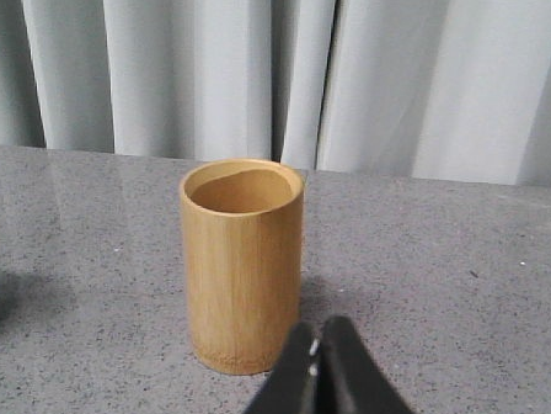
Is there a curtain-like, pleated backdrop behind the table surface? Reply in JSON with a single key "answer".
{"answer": "yes"}
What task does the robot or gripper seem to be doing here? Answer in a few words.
Probably approaching the wooden cup
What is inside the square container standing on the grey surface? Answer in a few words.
The container is round, not square
Please report the distance between the lens and the spot at pixel (36, 75).
0.716 m.
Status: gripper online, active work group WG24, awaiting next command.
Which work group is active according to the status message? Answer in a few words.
WG24
Quick one: depth of the spot at pixel (533, 146)?
0.674 m.
What is the depth value of the spot at pixel (454, 285)?
0.518 m.
How far does the bamboo holder seen at (244, 267) lie from the point of view of this shot?
0.374 m.
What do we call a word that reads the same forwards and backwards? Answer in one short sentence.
It is called a palindrome.
